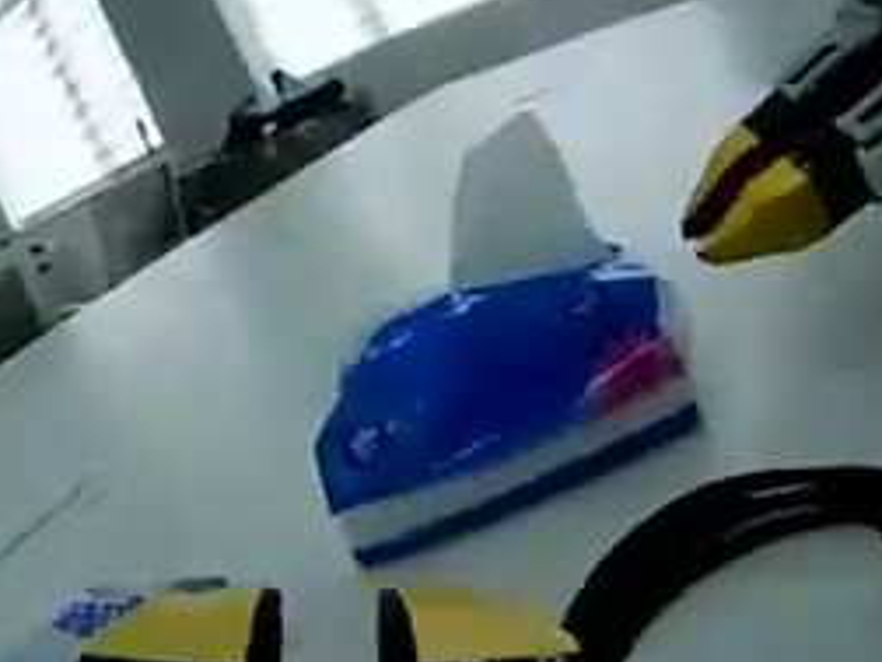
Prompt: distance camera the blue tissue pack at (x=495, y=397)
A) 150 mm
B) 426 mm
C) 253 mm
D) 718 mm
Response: C) 253 mm

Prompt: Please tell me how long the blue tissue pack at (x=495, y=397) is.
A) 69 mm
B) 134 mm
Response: B) 134 mm

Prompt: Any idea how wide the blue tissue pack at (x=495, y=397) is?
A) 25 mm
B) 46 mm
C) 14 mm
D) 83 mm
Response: D) 83 mm

